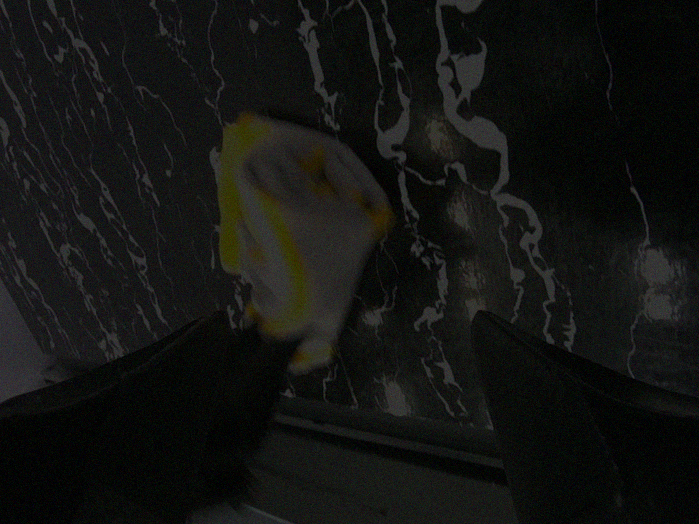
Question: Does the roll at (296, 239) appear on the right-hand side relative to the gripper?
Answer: no

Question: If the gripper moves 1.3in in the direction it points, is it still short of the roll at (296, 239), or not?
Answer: yes

